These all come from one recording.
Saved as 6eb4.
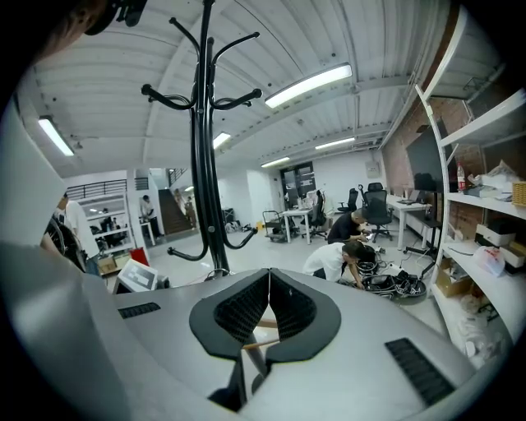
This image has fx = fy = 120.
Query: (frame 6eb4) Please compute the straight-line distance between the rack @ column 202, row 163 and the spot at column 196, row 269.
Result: Close to 8.7 feet.
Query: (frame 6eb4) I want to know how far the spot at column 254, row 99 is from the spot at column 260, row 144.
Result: Around 6.4 feet, point to point.
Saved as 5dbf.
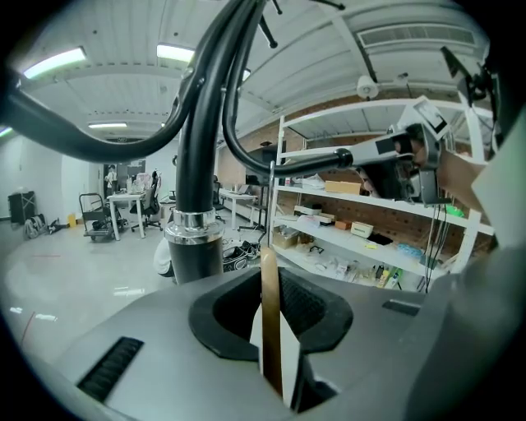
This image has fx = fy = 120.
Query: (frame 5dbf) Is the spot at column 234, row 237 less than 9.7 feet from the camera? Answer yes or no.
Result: Yes.
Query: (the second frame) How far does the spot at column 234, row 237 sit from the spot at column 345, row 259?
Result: It comes to 6.1 feet.
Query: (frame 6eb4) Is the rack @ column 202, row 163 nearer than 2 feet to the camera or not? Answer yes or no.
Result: Yes.
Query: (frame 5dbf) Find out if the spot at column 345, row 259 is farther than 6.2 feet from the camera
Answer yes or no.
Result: No.
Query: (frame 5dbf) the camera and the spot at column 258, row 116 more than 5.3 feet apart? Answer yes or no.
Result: Yes.
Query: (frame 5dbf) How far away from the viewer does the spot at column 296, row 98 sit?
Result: Somewhere near 6.5 feet.
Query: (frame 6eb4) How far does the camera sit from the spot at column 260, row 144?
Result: 12.2 feet or so.
